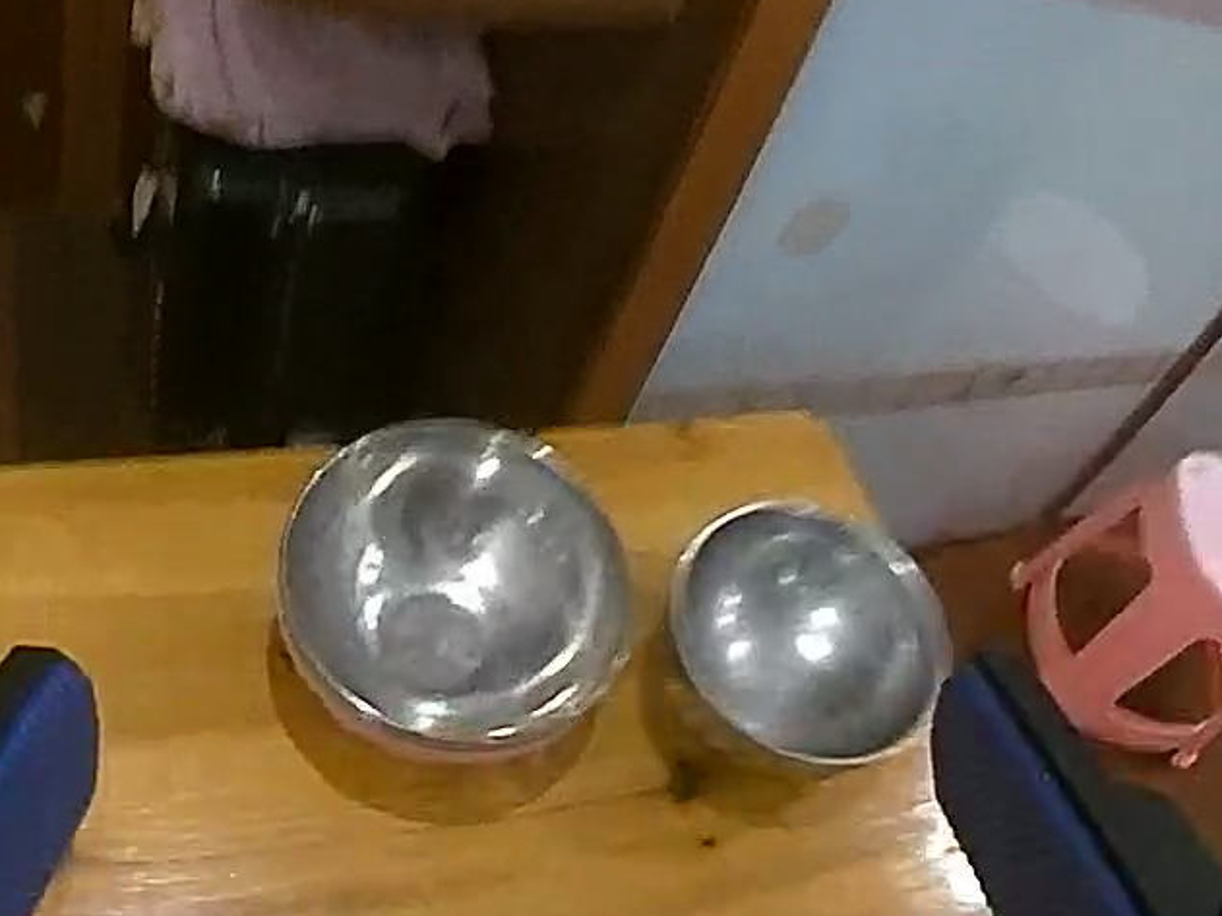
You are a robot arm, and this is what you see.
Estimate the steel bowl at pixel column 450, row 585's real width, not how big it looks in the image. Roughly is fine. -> 12 cm
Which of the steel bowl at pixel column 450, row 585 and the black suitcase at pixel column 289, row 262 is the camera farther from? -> The black suitcase
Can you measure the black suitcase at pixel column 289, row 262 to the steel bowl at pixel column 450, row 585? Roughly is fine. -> 64 cm
